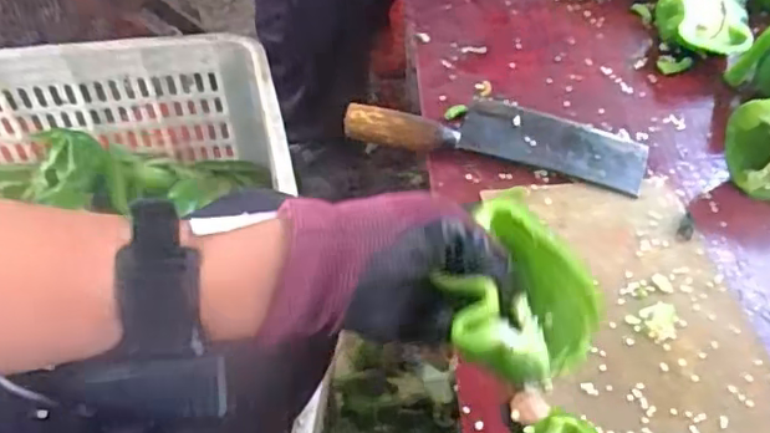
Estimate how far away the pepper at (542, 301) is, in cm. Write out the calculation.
Endpoints: (473, 212), (596, 331)
Physical size: about 9.3 cm
Size in the image = sqrt((596 - 473)^2 + (331 - 212)^2) = 171 px
Focal length: about 700 px
Distance = focal length * physical size / size in the image = 700 * 9.3 / 171 = 38.1 cm
